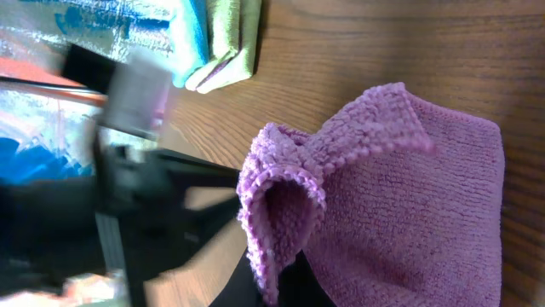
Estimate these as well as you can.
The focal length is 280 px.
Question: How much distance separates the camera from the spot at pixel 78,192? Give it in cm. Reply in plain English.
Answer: Measured from the camera, the spot at pixel 78,192 is 14.3 centimeters away.

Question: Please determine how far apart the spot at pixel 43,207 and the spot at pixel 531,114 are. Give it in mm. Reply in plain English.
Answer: The 3D distance between the spot at pixel 43,207 and the spot at pixel 531,114 comes to 240 millimeters.

